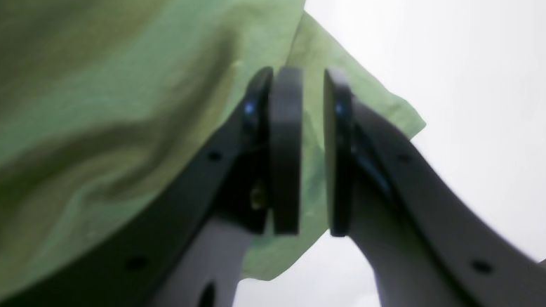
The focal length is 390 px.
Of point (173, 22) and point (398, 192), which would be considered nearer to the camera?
point (398, 192)

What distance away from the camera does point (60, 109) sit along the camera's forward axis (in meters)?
0.176

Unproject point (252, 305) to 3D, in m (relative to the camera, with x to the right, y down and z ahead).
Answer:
(-0.011, 0.083, 0.219)

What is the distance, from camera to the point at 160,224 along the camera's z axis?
6.8 centimetres

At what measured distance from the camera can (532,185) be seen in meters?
0.244

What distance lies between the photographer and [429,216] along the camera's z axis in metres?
0.065

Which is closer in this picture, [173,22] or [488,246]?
[488,246]

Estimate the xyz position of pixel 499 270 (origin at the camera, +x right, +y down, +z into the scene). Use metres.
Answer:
(0.033, 0.017, 0.054)

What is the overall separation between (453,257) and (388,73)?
17.3cm

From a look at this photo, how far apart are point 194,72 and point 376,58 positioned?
0.100m

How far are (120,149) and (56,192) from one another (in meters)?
0.036

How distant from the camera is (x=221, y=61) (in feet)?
0.604

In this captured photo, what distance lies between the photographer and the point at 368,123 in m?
0.094

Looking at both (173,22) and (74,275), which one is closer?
(74,275)

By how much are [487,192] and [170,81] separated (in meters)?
0.202

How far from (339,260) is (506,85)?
0.497 ft

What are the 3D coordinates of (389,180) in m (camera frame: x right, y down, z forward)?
(0.023, 0.005, 0.075)

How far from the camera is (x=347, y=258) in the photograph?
22.8cm

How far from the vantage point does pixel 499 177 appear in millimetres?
238

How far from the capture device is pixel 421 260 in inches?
2.43

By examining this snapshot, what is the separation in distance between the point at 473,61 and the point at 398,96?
0.057m
